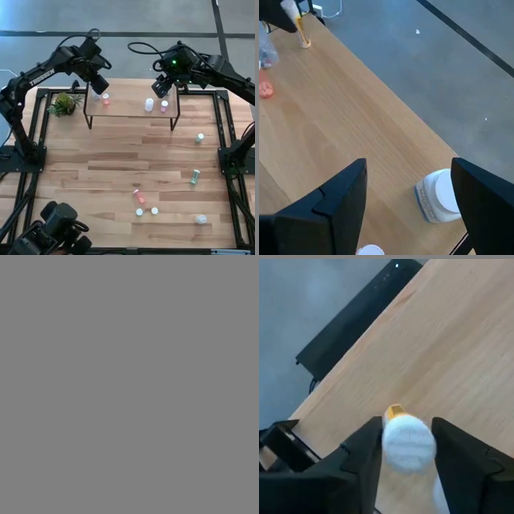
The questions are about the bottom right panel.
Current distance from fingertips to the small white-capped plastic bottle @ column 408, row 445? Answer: 2.3 cm
